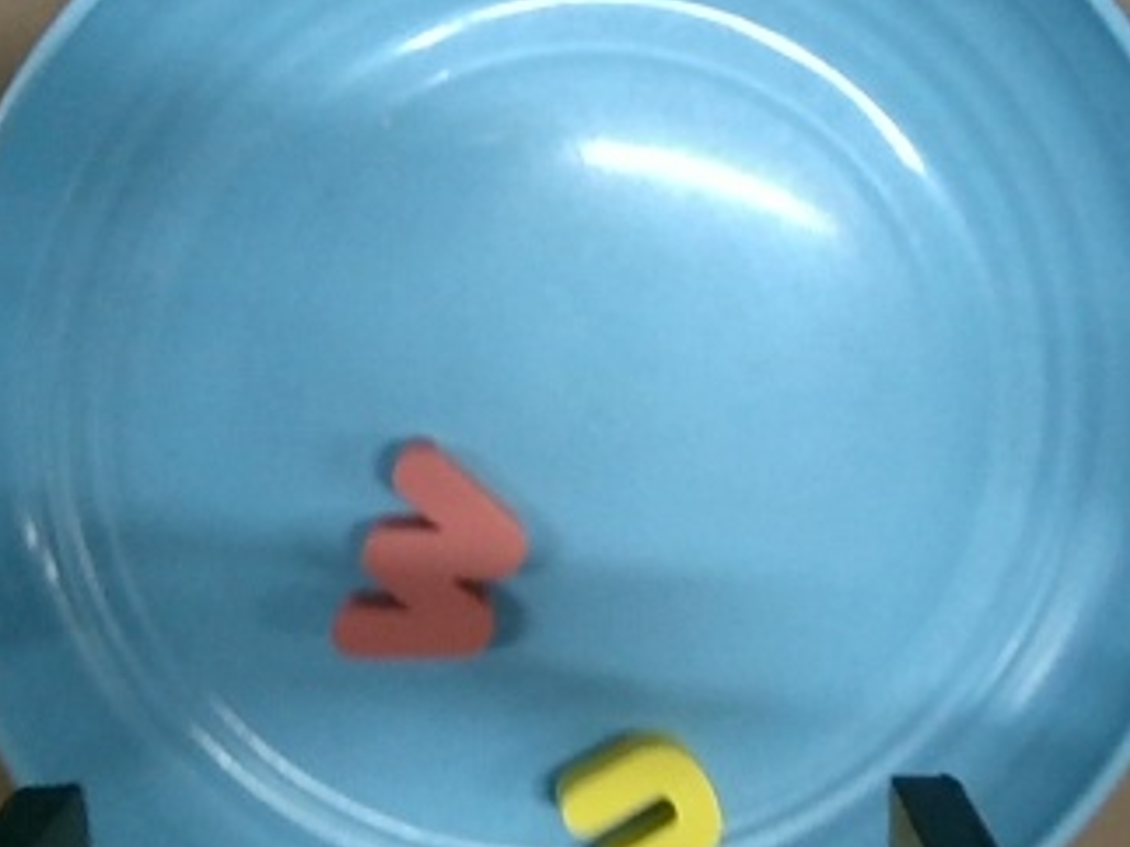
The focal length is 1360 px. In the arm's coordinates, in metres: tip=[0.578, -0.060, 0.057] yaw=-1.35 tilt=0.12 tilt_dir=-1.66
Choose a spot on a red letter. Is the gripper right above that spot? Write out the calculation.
Red letter: pixel (435, 558)
Where the gripper would land: (473, 637)
Error right in the image ≈ -0.006 m
Error up in the image ≈ 0.013 m
Image right, in the arm's axes = (cos(yaw), sin(yaw)) = (cos(-1.35), sin(-1.35)) = (0.219, -0.976)
Image up, in the arm's axes = (-sin(yaw), cos(yaw)) = (0.976, 0.219)
Move = error right * image right + error up * image up = -0.006 * (0.219, -0.976) + 0.013 * (0.976, 0.219) = (0.011, 0.009) m
New position = tip + move = (0.578, -0.060) + (0.011, 0.009) = (0.589, -0.051) m
Distance to move = sqrt(0.011^2 + 0.009^2) = 0.014 m
Lined up (within 0.02 m)? 0.014 < 0.02, so yes
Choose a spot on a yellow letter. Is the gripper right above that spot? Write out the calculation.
Yellow letter: pixel (638, 817)
Where the gripper would land: (473, 637)
Error right in the image ≈ 0.026 m
Error up in the image ≈ -0.035 m
Image right, in the arm's axes = (cos(yaw), sin(yaw)) = (cos(-1.35), sin(-1.35)) = (0.219, -0.976)
Image up, in the arm's axes = (-sin(yaw), cos(yaw)) = (0.976, 0.219)
Move = error right * image right + error up * image up = 0.026 * (0.219, -0.976) + (-0.035) * (0.976, 0.219) = (-0.028, -0.033) m
New position = tip + move = (0.578, -0.060) + (-0.028, -0.033) = (0.550, -0.093) m
Distance to move = sqrt((-0.028)^2 + (-0.033)^2) = 0.043 m
Lined up (within 0.02 m)? 0.043 >= 0.02, so no
